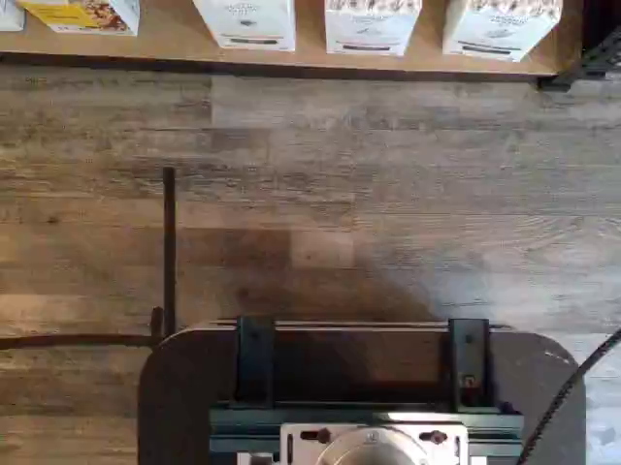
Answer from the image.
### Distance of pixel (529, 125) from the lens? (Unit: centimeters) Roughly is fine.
99 centimeters

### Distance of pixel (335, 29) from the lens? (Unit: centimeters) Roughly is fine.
80 centimeters

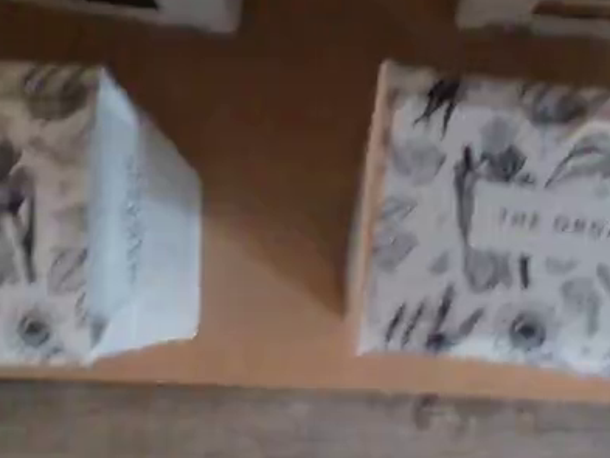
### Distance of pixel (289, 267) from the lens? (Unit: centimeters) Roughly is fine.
38 centimeters

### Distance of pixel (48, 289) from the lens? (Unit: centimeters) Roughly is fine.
20 centimeters

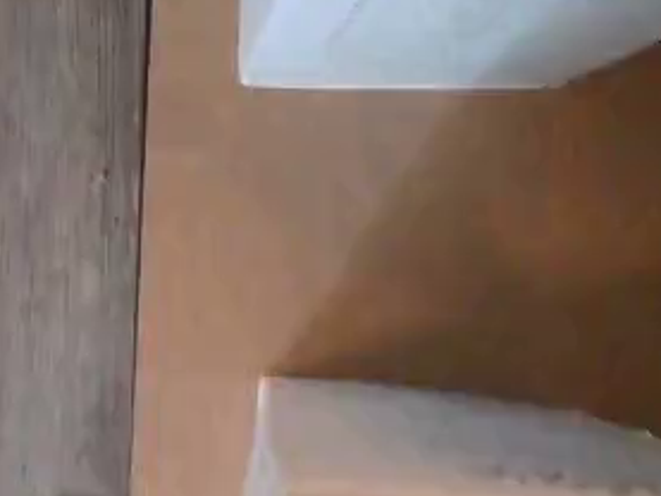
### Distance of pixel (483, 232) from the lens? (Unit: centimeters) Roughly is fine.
30 centimeters

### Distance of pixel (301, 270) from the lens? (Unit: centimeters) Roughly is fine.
30 centimeters

